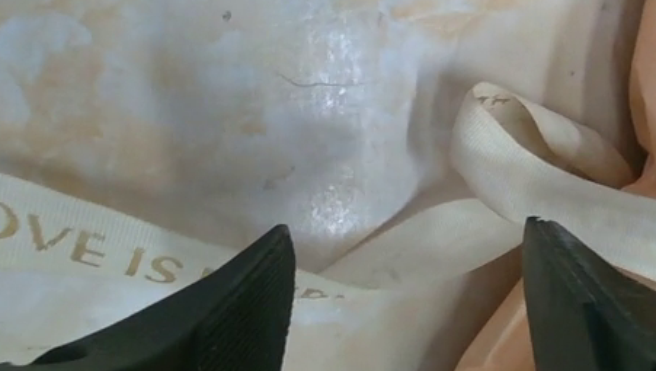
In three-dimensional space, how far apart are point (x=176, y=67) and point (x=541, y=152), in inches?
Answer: approx 4.5 in
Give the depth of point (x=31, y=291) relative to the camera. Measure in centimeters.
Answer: It's roughly 16.1 cm from the lens.
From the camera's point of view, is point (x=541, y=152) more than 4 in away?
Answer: yes
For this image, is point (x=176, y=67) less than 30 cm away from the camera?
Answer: yes
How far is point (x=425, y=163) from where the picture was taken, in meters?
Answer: 0.193 m or so.
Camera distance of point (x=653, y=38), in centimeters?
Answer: 18.8 cm from the camera.
